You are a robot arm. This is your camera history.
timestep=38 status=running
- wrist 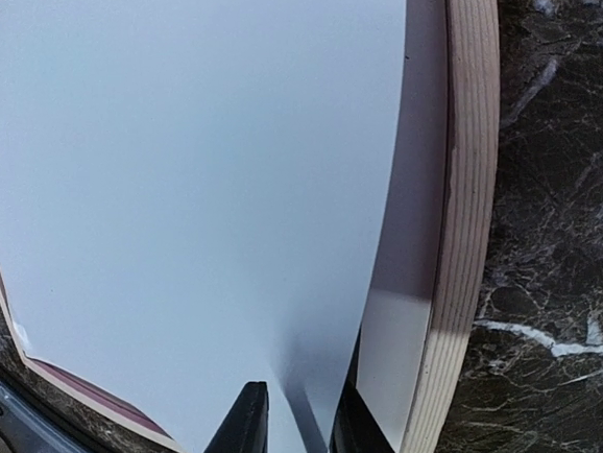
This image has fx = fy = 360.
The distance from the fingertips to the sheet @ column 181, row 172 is 9.7cm.
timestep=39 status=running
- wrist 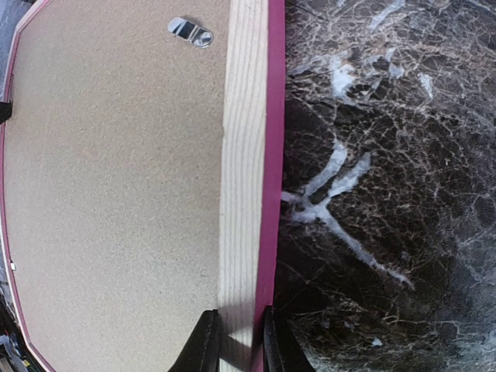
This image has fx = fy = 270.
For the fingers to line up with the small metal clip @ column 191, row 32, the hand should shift 2.4cm to the left.
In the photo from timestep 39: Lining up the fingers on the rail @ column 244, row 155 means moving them 0.1cm to the right and 6.0cm up.
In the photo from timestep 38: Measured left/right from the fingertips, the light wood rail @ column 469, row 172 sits 5.0cm to the right.
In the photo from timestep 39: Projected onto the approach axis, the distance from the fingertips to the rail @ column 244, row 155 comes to 1.6cm.
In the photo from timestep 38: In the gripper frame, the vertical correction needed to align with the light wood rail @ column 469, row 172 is 5.7cm up.
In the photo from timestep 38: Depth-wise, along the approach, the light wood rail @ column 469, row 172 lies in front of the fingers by 2.9cm.
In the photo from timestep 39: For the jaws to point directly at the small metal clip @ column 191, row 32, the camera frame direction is up.
